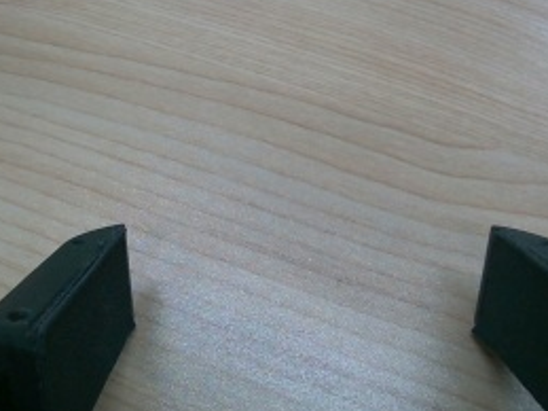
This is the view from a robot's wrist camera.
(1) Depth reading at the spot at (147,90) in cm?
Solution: 14.2 cm
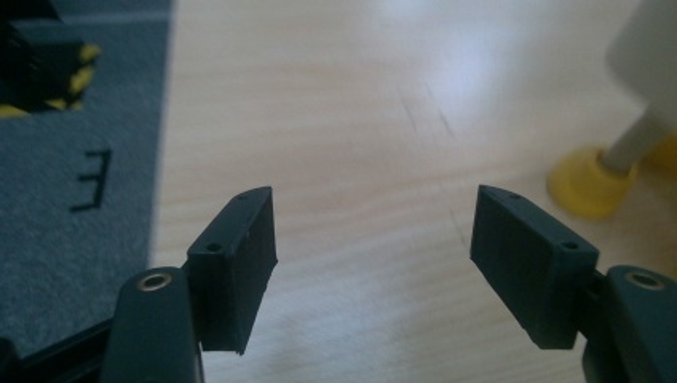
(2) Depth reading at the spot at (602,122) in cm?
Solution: 17.9 cm
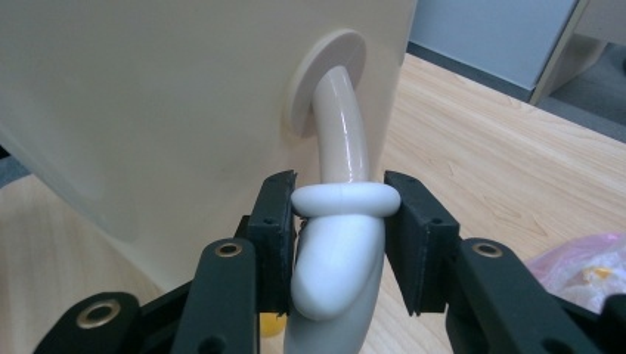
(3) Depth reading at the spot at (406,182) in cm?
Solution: 9.6 cm
